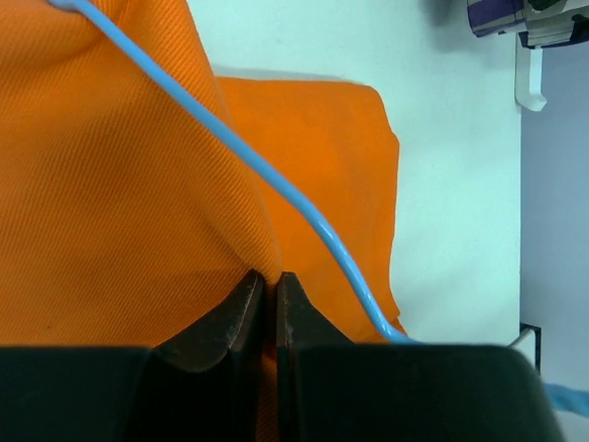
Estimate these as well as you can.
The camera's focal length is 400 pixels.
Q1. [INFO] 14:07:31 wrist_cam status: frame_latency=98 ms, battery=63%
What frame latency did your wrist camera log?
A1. The logged frame latency was 98 ms.

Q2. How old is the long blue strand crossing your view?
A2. Can't tell its age from this.

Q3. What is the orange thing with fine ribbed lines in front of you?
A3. It is a piece of ribbed fabric, possibly a garment.

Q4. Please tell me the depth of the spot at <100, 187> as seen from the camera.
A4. 6.3 inches

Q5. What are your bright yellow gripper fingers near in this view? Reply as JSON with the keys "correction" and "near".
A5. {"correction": "the gripper fingers are black, not bright yellow", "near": "orange material"}

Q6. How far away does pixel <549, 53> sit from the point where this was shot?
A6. 22.5 inches

